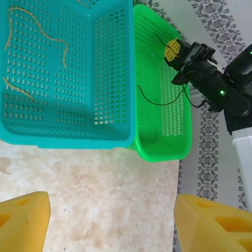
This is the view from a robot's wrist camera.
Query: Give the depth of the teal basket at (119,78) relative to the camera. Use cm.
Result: 43.6cm
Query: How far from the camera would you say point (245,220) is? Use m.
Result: 0.072m
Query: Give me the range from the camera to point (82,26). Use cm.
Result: 46.9cm
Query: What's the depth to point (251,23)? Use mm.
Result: 572mm
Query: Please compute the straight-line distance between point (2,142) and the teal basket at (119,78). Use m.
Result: 0.254m
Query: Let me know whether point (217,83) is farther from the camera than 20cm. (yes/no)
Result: yes
